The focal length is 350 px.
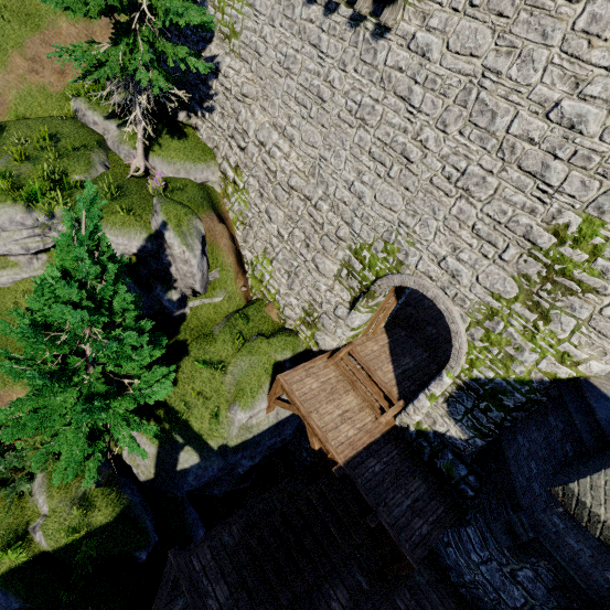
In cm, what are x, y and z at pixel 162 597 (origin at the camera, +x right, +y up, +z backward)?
(-343, -704, -821)

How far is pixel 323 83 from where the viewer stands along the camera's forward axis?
33.7 ft

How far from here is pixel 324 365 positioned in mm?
12041

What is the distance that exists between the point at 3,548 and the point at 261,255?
1120cm

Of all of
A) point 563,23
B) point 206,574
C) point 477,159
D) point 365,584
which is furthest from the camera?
point 365,584

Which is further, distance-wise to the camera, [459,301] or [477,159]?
[459,301]

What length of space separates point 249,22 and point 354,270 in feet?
29.6

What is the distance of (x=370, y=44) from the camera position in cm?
889

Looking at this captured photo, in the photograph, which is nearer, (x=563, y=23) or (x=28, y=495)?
(x=563, y=23)

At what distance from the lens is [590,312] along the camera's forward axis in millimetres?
6910

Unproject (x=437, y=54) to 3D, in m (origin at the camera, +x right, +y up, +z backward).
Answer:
(2.82, 5.35, -7.79)

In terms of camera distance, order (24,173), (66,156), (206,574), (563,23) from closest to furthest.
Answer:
(563,23) → (206,574) → (24,173) → (66,156)

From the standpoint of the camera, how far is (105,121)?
14.0 m

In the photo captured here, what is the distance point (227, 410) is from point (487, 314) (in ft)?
27.7

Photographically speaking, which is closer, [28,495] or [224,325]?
[28,495]

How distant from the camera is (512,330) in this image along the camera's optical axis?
8.08 m

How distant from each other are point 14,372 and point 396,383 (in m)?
10.3

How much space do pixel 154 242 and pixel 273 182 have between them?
4.50m

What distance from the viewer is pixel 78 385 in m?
8.37

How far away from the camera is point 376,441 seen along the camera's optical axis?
1061cm

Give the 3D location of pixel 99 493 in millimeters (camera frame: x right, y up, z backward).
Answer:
(-5770, -5303, -9591)

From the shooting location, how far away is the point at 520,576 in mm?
8652

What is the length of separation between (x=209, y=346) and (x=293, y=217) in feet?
17.8
